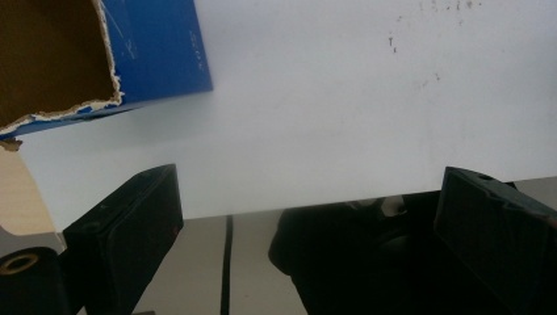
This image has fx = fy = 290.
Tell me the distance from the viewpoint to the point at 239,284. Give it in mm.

1056 millimetres

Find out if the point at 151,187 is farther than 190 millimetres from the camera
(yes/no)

No

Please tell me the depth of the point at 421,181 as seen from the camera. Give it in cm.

31.5 centimetres

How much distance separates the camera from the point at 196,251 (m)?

1.025 metres

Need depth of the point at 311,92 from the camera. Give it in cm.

29.0 centimetres

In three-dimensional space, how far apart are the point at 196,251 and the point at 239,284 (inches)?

8.0 inches

